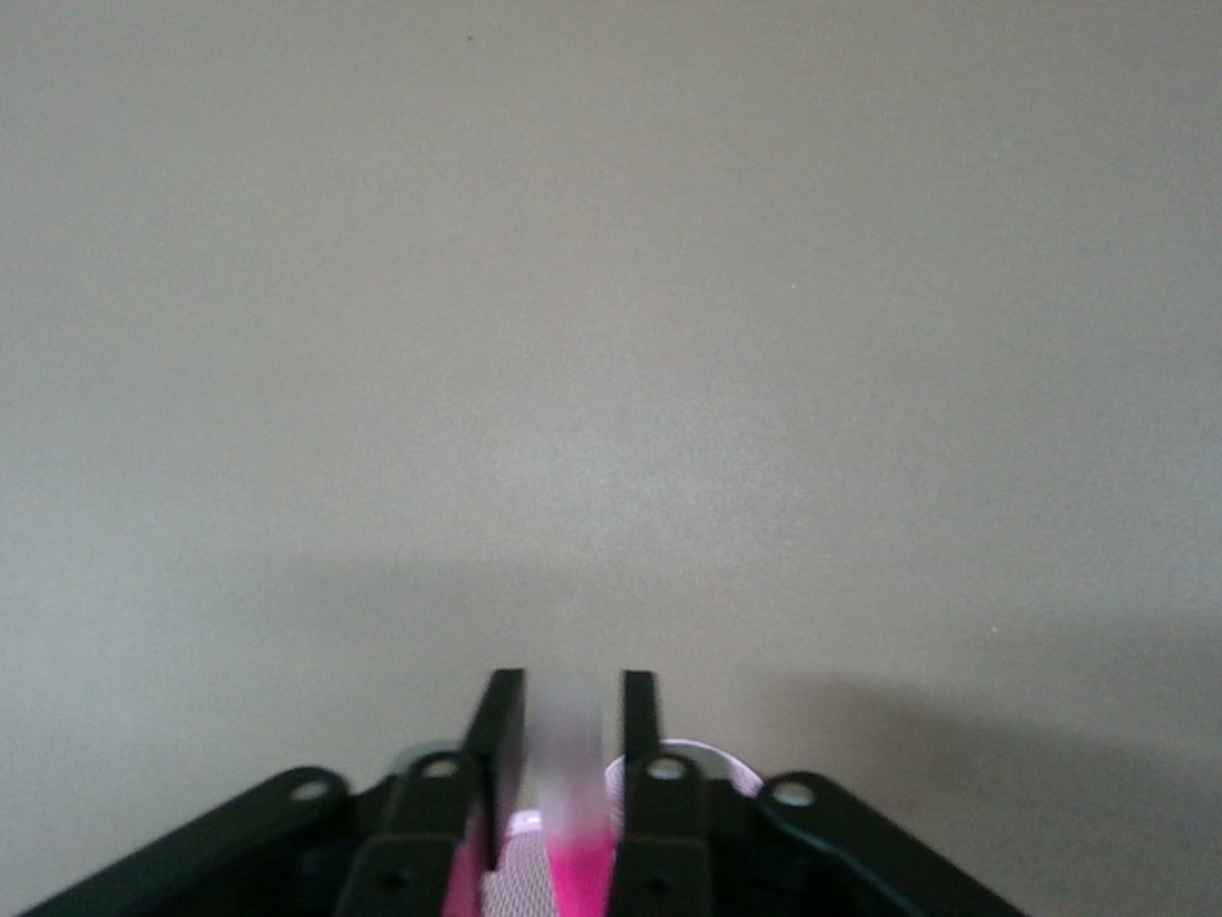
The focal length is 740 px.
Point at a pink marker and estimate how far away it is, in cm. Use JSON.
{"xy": [566, 715], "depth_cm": 29.0}
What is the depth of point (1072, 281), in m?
0.237
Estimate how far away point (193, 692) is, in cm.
37.1
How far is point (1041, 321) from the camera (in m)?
0.239
